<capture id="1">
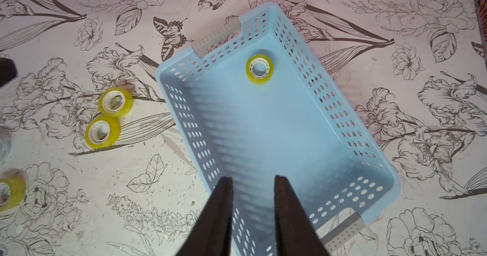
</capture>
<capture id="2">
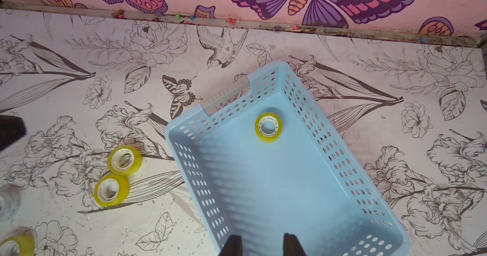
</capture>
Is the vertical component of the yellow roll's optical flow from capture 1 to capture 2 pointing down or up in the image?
down

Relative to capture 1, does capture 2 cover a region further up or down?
up

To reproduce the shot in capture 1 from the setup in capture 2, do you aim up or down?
down

